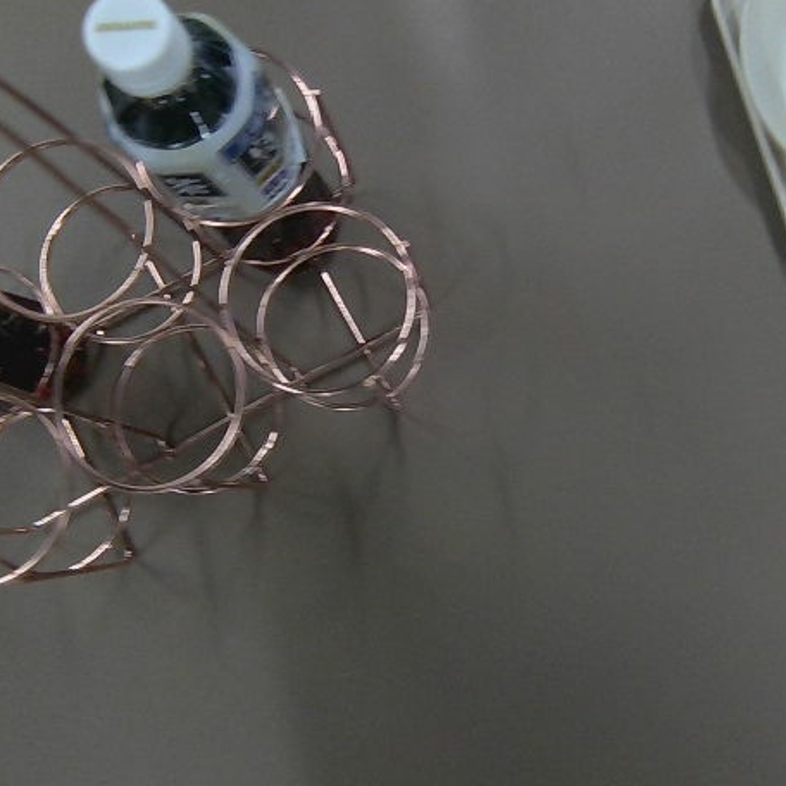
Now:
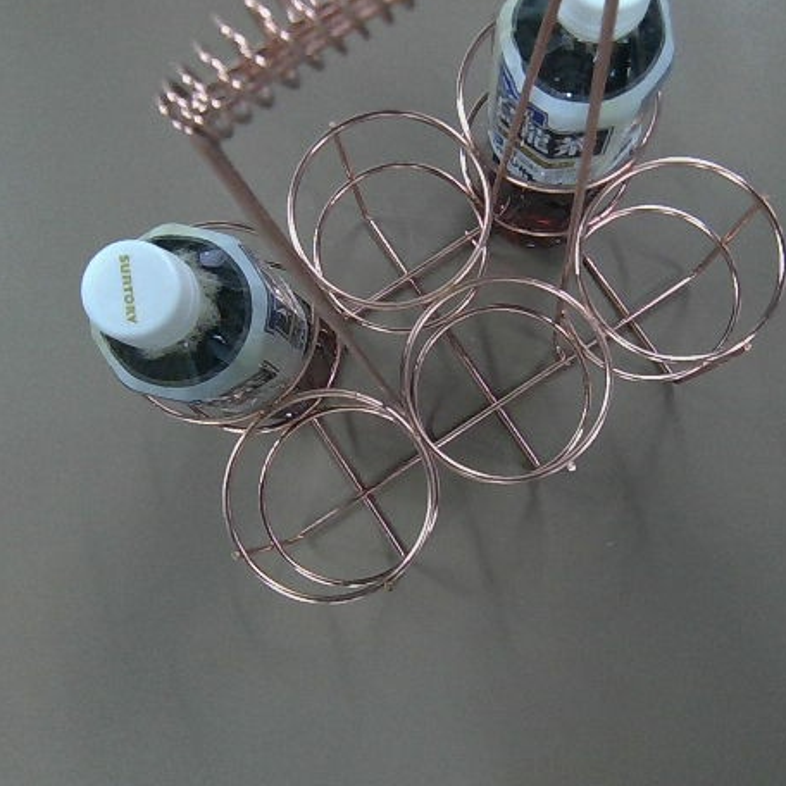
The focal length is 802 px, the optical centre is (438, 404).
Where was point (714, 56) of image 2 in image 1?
[479, 102]
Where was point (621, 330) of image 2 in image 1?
[356, 357]
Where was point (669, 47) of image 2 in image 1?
[253, 106]
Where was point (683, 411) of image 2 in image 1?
[407, 441]
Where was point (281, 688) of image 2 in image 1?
[8, 668]
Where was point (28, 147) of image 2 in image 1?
out of view
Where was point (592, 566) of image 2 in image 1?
[303, 580]
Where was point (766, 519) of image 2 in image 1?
[472, 550]
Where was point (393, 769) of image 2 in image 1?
[99, 754]
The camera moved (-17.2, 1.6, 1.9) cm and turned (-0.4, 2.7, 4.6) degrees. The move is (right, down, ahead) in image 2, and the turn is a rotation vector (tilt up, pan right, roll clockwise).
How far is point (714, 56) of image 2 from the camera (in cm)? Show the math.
In image 1: (479, 102)
Lens distortion: small
Corrected for the turn = (479, 102) rotated by (0.4, -2.7, -4.6) degrees = (417, 95)
Parallax in x = 417 - 714 = -297 px
Pixels from centre = 417 - 438 = -21 px
Depth = (focal length * move right - pixels from centre * move ahead) / parallax = (802 * (-17.2) - (-21) * 1.9) / (-297) = (-13794.4 - (-39.9)) / (-297) = -13754.5 / (-297) = 46.3 cm
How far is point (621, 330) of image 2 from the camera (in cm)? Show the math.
In image 1: (356, 357)
Lens distortion: small
Corrected for the turn = (356, 357) rotated by (0.4, -2.7, -4.6) degrees = (314, 359)
Parallax in x = 314 - 621 = -307 px
Pixels from centre = 314 - 438 = -124 px
Depth = (focal length * move right - pixels from centre * move ahead) / parallax = (802 * (-17.2) - (-124) * 1.9) / (-307) = (-13794.4 - (-235.6)) / (-307) = -13558.8 / (-307) = 44.2 cm
